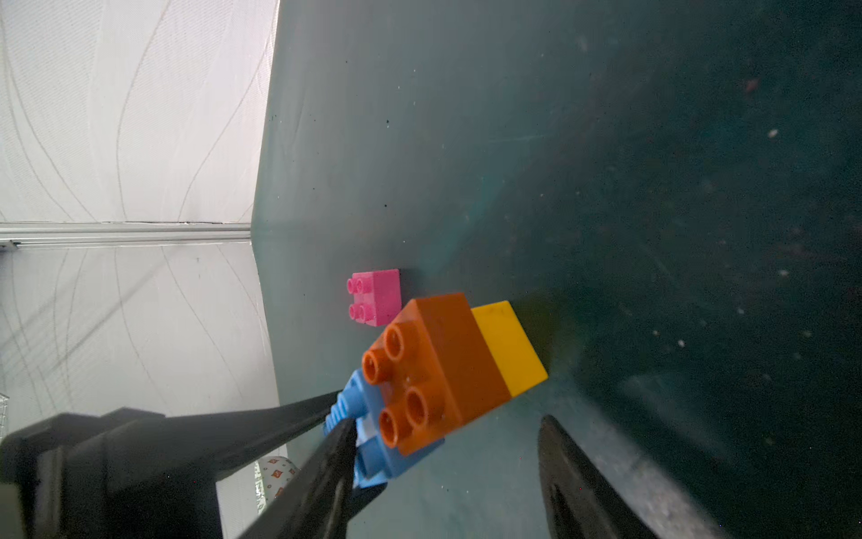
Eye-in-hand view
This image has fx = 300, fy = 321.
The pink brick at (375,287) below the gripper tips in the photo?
No.
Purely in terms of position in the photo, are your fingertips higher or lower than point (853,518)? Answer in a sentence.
In the photo, the fingertips appear higher than point (853,518).
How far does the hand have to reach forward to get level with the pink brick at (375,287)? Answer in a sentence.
Along the tool axis, the pink brick at (375,287) sits beyond the tool tip by 0.100 meters.
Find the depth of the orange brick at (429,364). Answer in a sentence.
The depth of the orange brick at (429,364) is 0.081 meters.
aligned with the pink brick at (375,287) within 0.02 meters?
No.
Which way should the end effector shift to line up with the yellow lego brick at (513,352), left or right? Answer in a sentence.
Measured against the claw, the yellow lego brick at (513,352) lies right.
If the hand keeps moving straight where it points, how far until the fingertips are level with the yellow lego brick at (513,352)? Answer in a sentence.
Measured along the approach axis, the fingertips are short of the yellow lego brick at (513,352) by 0.026 meters.
